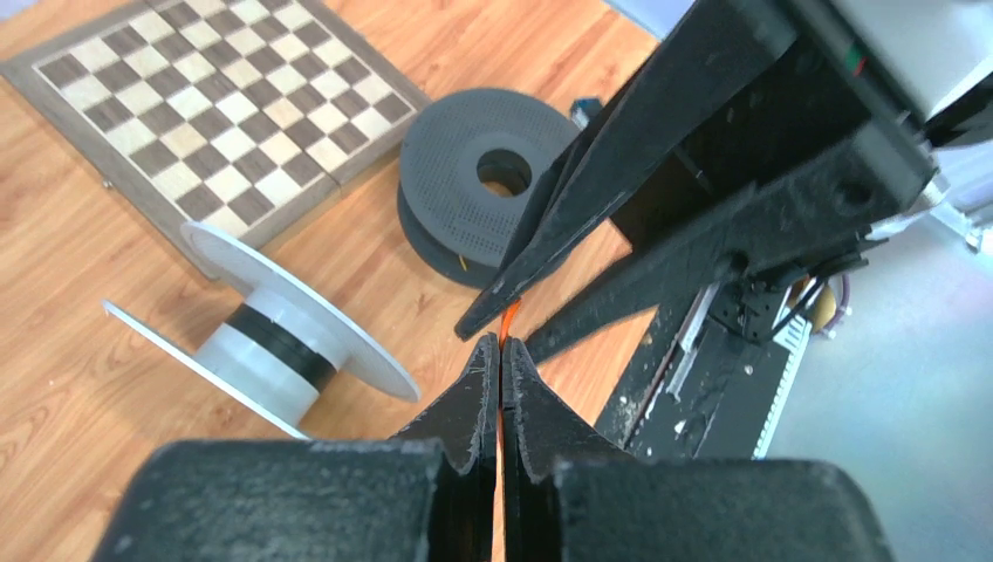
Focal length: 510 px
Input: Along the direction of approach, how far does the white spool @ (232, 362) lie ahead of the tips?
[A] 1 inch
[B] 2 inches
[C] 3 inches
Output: C
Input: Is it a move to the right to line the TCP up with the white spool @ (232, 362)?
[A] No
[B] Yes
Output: A
